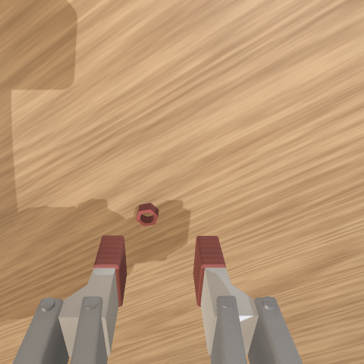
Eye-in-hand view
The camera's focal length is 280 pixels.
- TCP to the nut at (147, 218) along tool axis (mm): 44
